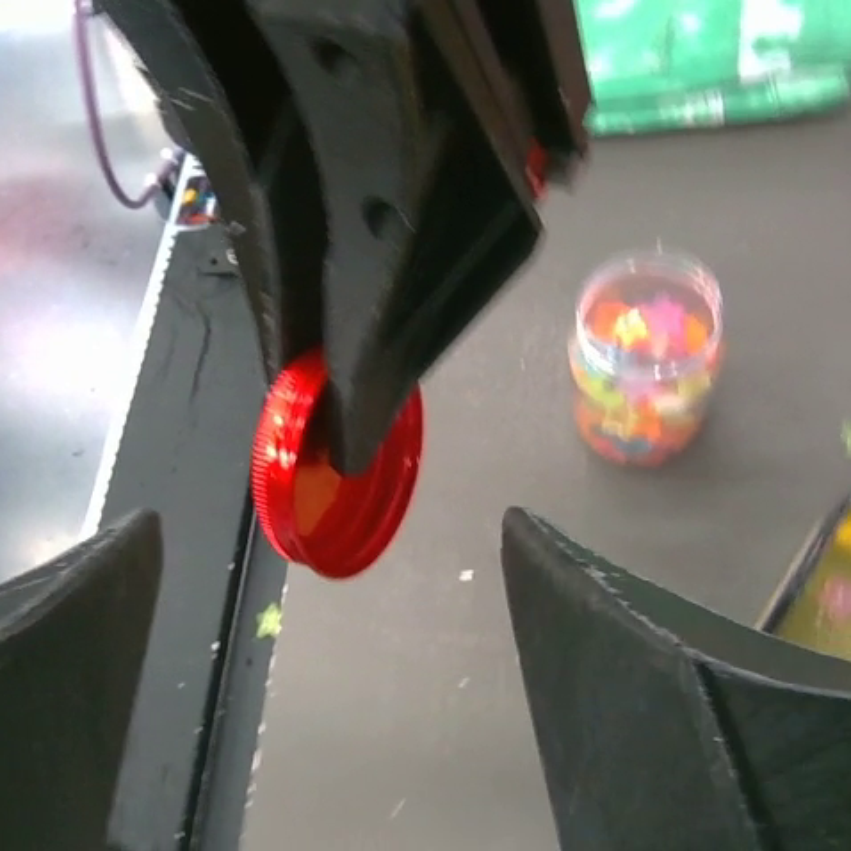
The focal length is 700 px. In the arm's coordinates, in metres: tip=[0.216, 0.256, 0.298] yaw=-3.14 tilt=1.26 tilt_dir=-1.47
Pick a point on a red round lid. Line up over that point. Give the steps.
Red round lid: pixel (326, 520)
Where the gripper would land: (383, 566)
Gap right in the picture ≈ -0.010 m
Gap up in the picture ≈ 0.010 m
Picture right, in the arm's axes = (cos(yaw), sin(yaw)) = (cos(-3.14), sin(-3.14)) = (-1.000, -0.002)
Picture up, in the arm's axes = (-sin(yaw), cos(yaw)) = (0.002, -1.000)
Move = gap right × picture right + gap up × picture up = -0.010 × (-1.000, -0.002) + 0.010 × (0.002, -1.000) = (0.010, -0.010) m
New position = tip + move = (0.216, 0.256) + (0.010, -0.010) = (0.226, 0.246) m
Distance to move = √(0.010² + (-0.010)²) = 0.014 m
Lined up before the move (within 0.02 m)? 0.014 < 0.02, so yes
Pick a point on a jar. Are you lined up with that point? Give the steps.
Jar: pixel (647, 316)
Where the gripper would land: (383, 566)
Gap right in the picture ≈ 0.105 m
Gap up in the picture ≈ 0.154 m
Picture right, in the arm's axes = (cos(yaw), sin(yaw)) = (cos(-3.14), sin(-3.14)) = (-1.000, -0.002)
Picture up, in the arm's axes = (-sin(yaw), cos(yaw)) = (0.002, -1.000)
Move = gap right × picture right + gap up × picture up = 0.105 × (-1.000, -0.002) + 0.154 × (0.002, -1.000) = (-0.105, -0.154) m
New position = tip + move = (0.216, 0.256) + (-0.105, -0.154) = (0.111, 0.102) m
Distance to move = √((-0.105)² + (-0.154)²) = 0.186 m
Lined up (within 0.02 m)? 0.186 ≥ 0.02, so no
